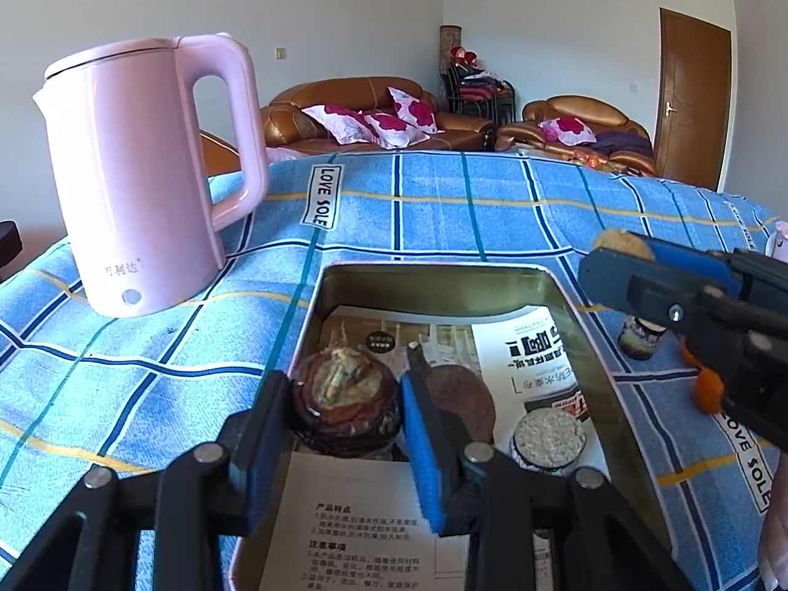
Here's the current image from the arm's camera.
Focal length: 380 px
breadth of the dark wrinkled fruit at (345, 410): 3.3 cm
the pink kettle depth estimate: 22.0 cm
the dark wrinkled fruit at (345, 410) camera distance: 10.3 cm
